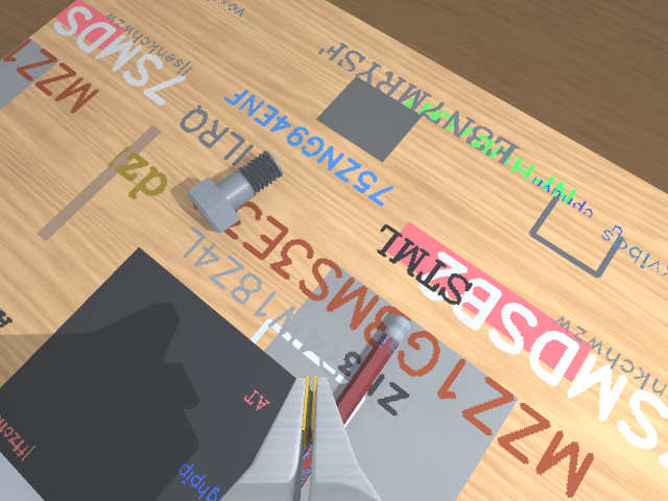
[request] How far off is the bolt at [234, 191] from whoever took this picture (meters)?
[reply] ~0.272 meters
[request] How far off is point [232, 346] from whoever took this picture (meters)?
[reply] ~0.263 meters
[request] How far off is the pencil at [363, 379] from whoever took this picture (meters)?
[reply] ~0.245 meters
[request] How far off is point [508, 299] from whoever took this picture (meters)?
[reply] ~0.268 meters
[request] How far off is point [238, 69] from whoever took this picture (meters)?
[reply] ~0.334 meters
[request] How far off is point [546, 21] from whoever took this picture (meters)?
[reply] ~1.552 meters
